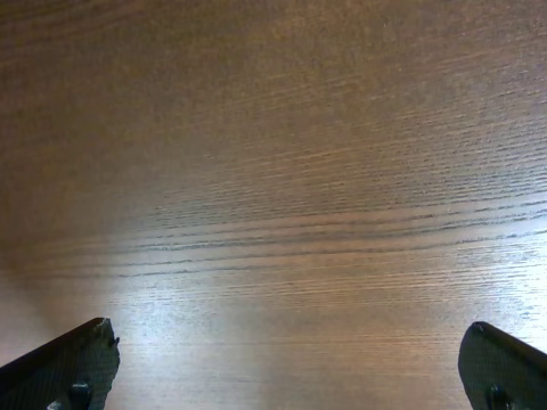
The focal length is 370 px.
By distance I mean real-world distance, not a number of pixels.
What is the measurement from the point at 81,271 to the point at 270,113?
0.216 metres

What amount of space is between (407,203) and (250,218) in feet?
0.331

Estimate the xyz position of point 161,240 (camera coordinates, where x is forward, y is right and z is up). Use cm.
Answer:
(27.9, -8.3, -2.7)

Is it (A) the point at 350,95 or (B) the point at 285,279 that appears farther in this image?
(B) the point at 285,279

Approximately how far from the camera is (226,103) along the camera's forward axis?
0.733 ft

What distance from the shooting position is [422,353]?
9.96 inches

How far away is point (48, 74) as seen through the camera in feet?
0.822

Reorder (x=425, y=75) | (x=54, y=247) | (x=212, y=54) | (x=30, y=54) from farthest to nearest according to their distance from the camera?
1. (x=54, y=247)
2. (x=30, y=54)
3. (x=212, y=54)
4. (x=425, y=75)

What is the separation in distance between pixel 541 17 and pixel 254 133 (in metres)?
0.155

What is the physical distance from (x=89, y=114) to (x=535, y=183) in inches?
10.90

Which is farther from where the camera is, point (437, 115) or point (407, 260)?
point (407, 260)

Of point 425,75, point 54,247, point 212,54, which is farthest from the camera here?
point 54,247

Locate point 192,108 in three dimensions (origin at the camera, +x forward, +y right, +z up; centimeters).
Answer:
(23.1, -5.0, 6.0)

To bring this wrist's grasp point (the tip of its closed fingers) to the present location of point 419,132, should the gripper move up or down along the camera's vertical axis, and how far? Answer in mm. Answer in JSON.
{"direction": "up", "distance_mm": 74}

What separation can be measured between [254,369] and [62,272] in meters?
0.183

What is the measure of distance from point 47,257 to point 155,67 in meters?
0.199

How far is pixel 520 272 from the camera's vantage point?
212 mm

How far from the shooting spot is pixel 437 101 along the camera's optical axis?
191 mm

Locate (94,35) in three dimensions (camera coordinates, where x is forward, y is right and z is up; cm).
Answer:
(23.1, -11.1, 10.5)

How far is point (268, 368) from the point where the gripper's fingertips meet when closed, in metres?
0.226

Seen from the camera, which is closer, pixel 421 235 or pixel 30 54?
pixel 421 235

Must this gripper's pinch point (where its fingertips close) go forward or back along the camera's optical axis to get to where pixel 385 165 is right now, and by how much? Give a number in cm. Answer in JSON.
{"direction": "forward", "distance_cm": 11.6}

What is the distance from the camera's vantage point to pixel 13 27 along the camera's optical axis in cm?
24.4

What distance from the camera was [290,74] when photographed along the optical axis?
0.207 meters

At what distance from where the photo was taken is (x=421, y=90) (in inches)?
7.52

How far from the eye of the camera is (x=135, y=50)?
22.7 cm

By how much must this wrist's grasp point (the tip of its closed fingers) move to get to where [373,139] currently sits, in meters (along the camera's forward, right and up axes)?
(0.113, 0.053, 0.072)
